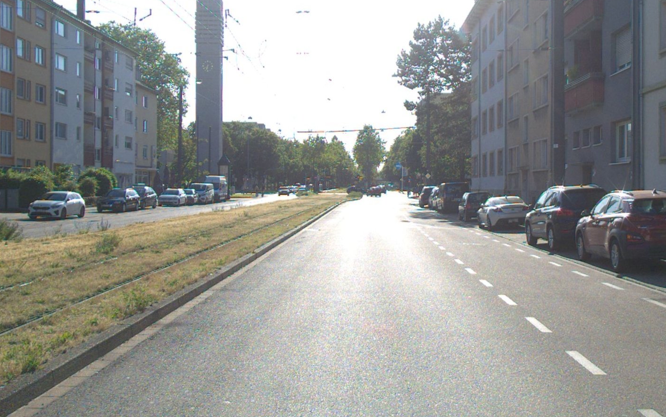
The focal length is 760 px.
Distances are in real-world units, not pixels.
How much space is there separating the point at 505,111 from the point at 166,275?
39.6m

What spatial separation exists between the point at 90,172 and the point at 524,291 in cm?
6561

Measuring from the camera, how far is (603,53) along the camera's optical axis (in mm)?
28399

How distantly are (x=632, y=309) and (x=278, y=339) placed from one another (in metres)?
5.27

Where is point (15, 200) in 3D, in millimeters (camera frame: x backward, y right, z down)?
(-50345, -20293, -494)

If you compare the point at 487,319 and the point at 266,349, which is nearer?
the point at 266,349

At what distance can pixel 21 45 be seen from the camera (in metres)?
59.2

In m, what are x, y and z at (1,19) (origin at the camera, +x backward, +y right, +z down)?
(-54.33, -23.02, -12.53)

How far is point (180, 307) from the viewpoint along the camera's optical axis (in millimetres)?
10113

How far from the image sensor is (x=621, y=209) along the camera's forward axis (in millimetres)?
15033

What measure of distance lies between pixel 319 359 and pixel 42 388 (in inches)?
98.1

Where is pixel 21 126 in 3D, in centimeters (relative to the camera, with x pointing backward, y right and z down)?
(-5894, -2335, -589)

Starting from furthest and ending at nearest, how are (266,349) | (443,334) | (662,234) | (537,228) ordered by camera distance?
(537,228)
(662,234)
(443,334)
(266,349)

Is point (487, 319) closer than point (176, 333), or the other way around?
point (176, 333)

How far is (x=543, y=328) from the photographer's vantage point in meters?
8.97

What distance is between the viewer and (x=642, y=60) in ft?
79.9

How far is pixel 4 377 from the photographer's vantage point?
616 centimetres

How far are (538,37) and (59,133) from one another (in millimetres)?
42674

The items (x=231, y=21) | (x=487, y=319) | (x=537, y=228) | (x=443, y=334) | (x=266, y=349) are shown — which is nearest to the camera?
(x=266, y=349)

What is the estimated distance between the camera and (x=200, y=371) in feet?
22.7

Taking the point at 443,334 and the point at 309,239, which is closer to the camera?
the point at 443,334

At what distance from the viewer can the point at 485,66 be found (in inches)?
2283

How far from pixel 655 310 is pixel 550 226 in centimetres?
1027
